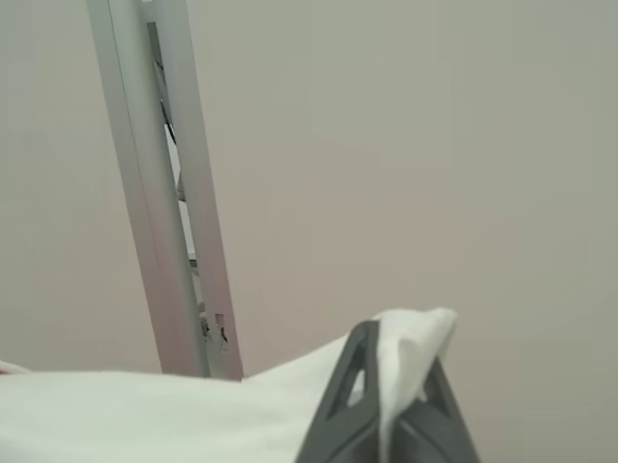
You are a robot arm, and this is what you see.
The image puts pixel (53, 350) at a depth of 514 millimetres.
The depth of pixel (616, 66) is 305 millimetres.
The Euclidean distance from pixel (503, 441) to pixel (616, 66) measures 273 millimetres.
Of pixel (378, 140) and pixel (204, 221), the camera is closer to pixel (378, 140).
